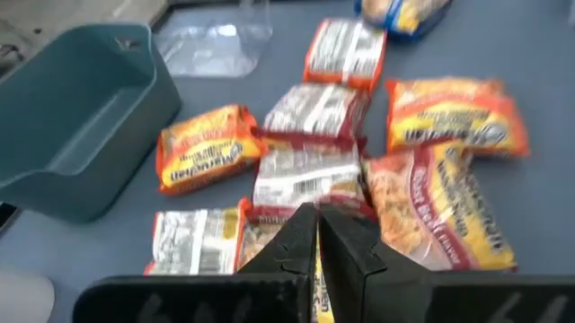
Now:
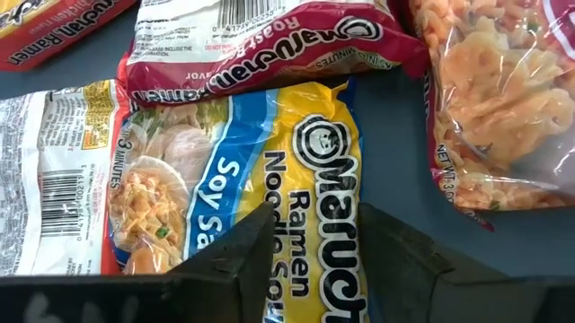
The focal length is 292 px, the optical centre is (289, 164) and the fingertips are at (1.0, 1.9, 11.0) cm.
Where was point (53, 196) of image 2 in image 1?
[205, 261]
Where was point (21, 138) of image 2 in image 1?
[193, 231]
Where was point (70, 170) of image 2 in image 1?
[215, 249]
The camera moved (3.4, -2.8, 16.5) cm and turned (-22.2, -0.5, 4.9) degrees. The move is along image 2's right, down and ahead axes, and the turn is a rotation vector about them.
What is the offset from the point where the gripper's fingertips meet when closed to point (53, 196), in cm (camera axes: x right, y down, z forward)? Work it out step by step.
Same point in image 1: (205, 261)
Lens distortion: small
With the camera's turn undone = (205, 261) rotated by (22.2, 0.5, -4.9) degrees = (216, 151)
Parallax in x = 216 - 53 = 163 px
Pixels from centre = 216 - 289 = -73 px
Depth = (focal length * move right - pixels from centre * move ahead) / parallax = (292 * 3.4 - (-73) * 16.5) / 163 = (992.8 - (-1204.5)) / 163 = 2197.3 / 163 = 13.5 cm
Right of the camera ≈ -11.1 cm
Down from the camera ≈ 1.5 cm
Offset = (right, down, depth) - fingertips = (-11.1, 1.5, 13.5) - (1.0, 1.9, 11.0) = (-12.1, -0.4, 2.5) cm
Would closing now pinch that exact spot? no
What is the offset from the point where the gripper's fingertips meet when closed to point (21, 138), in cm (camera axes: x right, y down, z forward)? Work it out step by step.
Same point in image 1: (193, 231)
Lens distortion: small
With the camera's turn undone = (193, 231) rotated by (22.2, 0.5, -4.9) degrees = (199, 124)
Parallax in x = 199 - 21 = 178 px
Pixels from centre = 199 - 289 = -90 px
Depth = (focal length * move right - pixels from centre * move ahead) / parallax = (292 * 3.4 - (-90) * 16.5) / 178 = (992.8 - (-1485)) / 178 = 2477.8 / 178 = 13.9 cm
Right of the camera ≈ -13.0 cm
Down from the camera ≈ -1.2 cm
Offset = (right, down, depth) - fingertips = (-13.0, -1.2, 13.9) - (1.0, 1.9, 11.0) = (-14.0, -3.1, 2.9) cm
Would closing now pinch that exact spot? no
